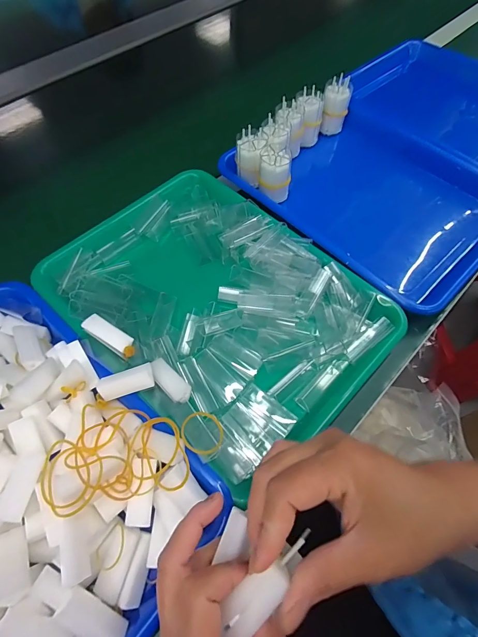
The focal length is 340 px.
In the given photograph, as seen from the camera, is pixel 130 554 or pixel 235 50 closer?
pixel 130 554

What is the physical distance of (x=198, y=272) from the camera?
405 millimetres

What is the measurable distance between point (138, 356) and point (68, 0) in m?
1.68

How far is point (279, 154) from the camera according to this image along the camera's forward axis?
40.3 cm

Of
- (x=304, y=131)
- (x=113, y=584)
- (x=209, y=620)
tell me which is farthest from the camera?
(x=304, y=131)

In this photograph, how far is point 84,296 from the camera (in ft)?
1.18

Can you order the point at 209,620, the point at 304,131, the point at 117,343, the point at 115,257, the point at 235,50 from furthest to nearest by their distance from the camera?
the point at 235,50 > the point at 304,131 > the point at 115,257 > the point at 117,343 > the point at 209,620

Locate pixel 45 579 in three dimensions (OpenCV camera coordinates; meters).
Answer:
(-0.133, 0.179, 0.234)

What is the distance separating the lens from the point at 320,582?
165 millimetres

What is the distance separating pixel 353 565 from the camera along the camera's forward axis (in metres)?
0.17

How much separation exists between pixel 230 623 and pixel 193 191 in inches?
16.23

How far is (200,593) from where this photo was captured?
0.17m

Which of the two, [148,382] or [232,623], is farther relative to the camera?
[148,382]

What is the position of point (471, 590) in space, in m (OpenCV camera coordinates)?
(0.173, 0.202, 0.253)

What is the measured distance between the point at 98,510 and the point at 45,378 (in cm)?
11.9

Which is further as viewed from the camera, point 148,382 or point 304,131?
point 304,131

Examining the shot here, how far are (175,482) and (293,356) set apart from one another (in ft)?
0.52

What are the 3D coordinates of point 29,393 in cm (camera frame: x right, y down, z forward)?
(-17.3, 6.2, 28.1)

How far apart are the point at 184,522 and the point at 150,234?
0.32 m

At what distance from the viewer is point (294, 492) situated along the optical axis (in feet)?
0.56

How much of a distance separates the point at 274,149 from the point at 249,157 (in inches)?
1.26

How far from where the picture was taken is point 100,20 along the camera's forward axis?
4.608ft

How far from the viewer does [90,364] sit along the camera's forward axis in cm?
30.8
